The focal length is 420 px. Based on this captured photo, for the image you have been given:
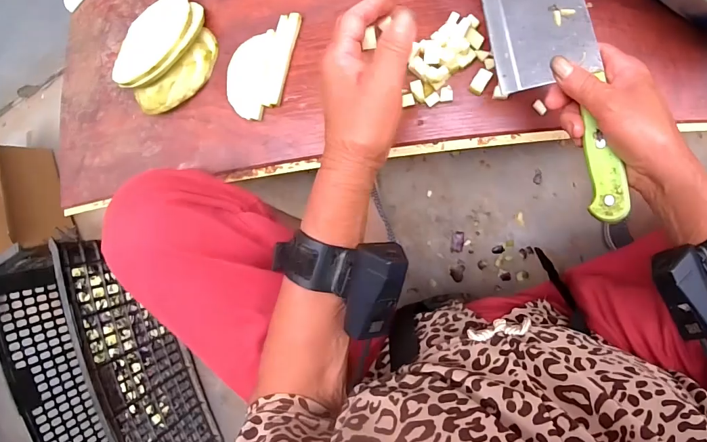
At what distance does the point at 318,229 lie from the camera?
0.29 meters

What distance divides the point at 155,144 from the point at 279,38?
18.8 cm

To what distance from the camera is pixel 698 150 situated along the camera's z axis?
0.56 m

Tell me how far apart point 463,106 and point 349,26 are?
0.15m

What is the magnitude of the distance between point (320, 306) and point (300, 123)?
0.625 ft

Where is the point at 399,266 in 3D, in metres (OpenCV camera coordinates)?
(0.029, 0.029, 0.269)

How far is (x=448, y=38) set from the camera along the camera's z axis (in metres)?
0.34

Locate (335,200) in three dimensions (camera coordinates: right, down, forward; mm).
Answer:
(-13, -14, 286)

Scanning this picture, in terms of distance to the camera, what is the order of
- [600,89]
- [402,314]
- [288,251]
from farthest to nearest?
[402,314] > [288,251] > [600,89]

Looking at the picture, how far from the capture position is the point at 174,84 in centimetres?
40.3

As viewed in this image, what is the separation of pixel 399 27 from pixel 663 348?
34.2cm

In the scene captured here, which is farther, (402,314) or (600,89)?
(402,314)

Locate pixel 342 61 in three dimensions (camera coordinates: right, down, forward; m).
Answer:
(-0.010, -0.107, 0.268)

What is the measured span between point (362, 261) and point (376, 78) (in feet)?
0.39

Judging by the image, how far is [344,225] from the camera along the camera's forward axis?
0.960ft

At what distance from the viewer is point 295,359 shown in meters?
0.30

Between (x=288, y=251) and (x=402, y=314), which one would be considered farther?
(x=402, y=314)

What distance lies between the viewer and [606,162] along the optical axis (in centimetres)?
24.9

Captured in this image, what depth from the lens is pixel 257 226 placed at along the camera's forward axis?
0.37m

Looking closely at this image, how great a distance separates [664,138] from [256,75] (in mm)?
366

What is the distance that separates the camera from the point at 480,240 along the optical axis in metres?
0.64

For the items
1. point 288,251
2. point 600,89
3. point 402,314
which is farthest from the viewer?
point 402,314
